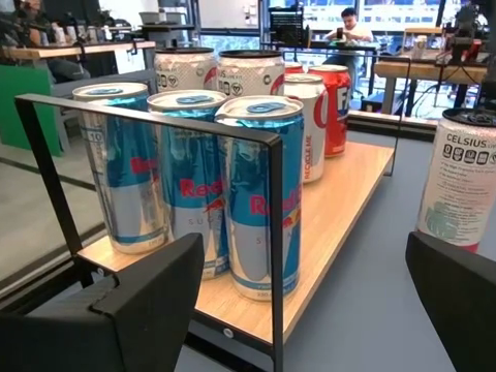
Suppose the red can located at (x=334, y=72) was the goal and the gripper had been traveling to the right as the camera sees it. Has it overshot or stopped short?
stopped short
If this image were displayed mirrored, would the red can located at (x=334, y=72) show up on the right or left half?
left
